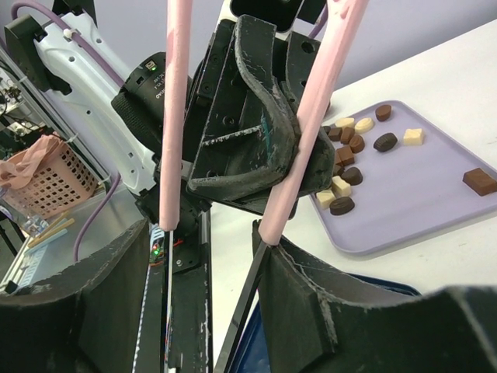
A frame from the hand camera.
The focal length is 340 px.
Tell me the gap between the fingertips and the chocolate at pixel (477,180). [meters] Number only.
0.441
